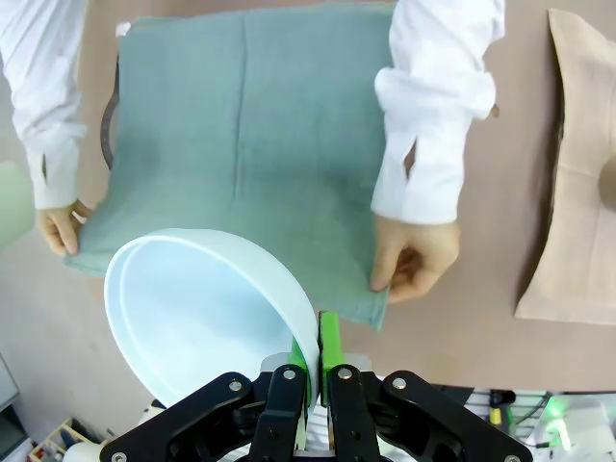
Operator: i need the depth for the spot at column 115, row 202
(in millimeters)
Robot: 422 mm
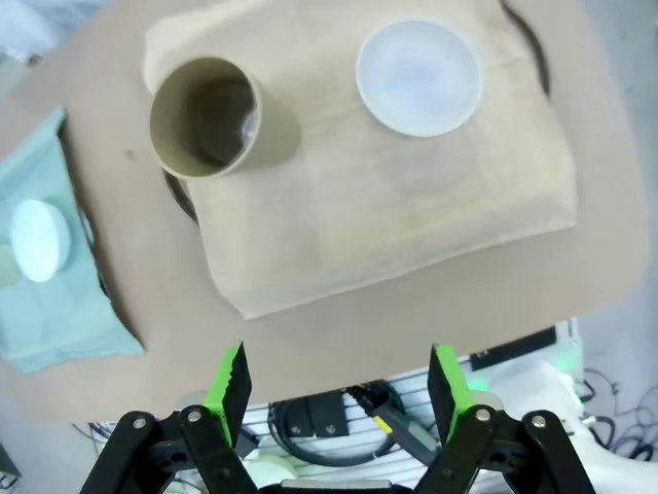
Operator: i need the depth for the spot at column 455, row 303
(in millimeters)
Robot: 403 mm
